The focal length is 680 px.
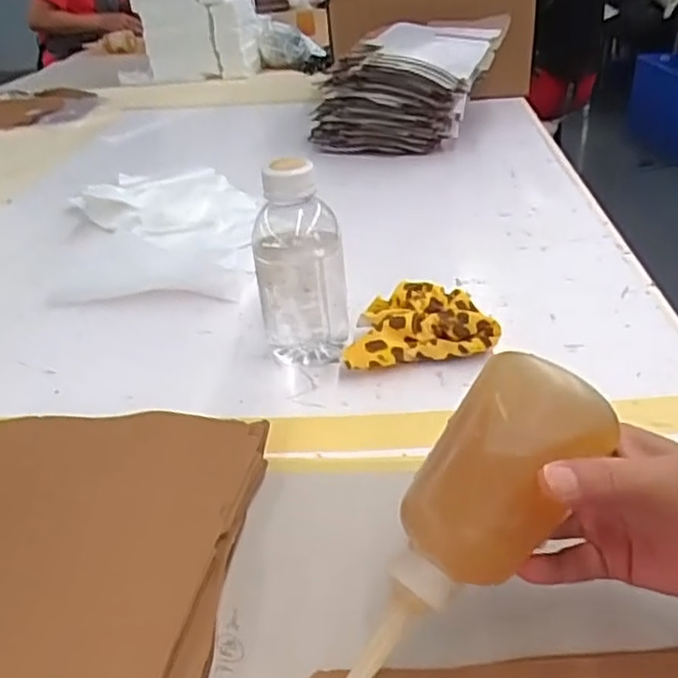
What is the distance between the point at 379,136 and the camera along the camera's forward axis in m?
1.051

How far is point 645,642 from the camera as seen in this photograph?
326 millimetres

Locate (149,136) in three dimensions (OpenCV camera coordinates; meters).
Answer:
(-0.382, -0.407, 1.367)

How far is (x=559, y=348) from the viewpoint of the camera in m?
0.552

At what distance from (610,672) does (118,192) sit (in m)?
0.774

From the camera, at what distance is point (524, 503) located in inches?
11.15

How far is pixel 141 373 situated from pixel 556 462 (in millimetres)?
371

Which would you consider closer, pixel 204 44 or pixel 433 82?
pixel 433 82

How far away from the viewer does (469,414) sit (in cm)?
30.2

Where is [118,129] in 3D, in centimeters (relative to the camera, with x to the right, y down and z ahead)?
(-44.0, -41.9, 135.2)

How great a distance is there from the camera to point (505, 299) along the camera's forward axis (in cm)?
62.9

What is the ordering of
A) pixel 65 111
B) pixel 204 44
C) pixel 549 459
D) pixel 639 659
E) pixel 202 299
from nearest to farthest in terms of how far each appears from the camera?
pixel 549 459 → pixel 639 659 → pixel 202 299 → pixel 65 111 → pixel 204 44

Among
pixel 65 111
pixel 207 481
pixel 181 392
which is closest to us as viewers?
pixel 207 481

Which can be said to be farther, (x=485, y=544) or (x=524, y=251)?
(x=524, y=251)

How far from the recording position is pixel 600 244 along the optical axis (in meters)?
0.715

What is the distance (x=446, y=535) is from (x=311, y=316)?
0.894 ft

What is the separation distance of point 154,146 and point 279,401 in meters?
1.015

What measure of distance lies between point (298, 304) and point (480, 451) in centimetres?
26.5

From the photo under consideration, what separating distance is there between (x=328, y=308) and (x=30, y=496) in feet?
0.819

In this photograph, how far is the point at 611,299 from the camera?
0.607 m

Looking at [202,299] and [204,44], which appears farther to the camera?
[204,44]

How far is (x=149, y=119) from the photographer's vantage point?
1356 millimetres

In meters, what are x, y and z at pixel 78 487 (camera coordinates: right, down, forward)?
(-0.164, 0.094, 0.424)
